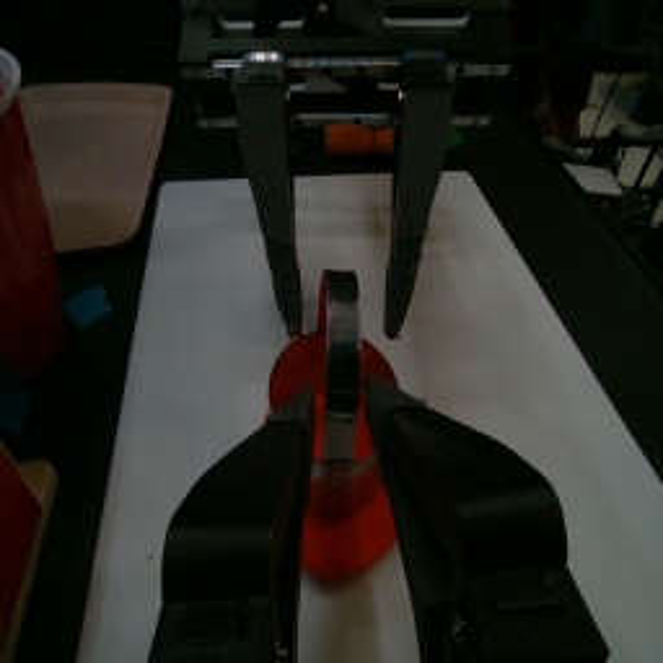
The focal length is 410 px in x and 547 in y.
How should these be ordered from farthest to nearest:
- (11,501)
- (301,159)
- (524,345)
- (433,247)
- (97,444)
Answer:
(301,159), (433,247), (524,345), (97,444), (11,501)

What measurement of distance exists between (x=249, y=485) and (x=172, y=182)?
0.935 ft

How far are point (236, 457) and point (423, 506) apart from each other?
0.043 m

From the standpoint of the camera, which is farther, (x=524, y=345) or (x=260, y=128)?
(x=524, y=345)

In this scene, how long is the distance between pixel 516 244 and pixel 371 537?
21.7 centimetres

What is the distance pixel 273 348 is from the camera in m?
0.233

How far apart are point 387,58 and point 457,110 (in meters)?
0.037

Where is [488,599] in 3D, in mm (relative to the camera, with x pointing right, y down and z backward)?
(27, 34, -69)

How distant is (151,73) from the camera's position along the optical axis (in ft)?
1.439

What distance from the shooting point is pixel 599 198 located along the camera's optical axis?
55.9cm

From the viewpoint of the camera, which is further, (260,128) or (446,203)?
(446,203)

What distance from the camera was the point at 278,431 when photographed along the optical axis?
4.16 inches

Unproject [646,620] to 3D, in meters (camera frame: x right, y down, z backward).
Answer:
(0.129, 0.089, -0.165)

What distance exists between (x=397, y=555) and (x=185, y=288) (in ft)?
0.565

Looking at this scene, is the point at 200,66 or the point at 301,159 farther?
the point at 301,159

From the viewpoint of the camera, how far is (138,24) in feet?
1.572

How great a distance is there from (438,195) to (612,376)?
0.534 feet

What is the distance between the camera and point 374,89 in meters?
0.178

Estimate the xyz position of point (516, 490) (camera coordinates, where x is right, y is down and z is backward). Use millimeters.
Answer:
(35, 22, -75)

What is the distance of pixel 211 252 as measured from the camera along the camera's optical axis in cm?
27.6

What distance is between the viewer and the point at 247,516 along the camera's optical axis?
74mm

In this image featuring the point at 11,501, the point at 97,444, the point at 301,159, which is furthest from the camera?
the point at 301,159

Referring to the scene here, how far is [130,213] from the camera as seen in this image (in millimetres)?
290
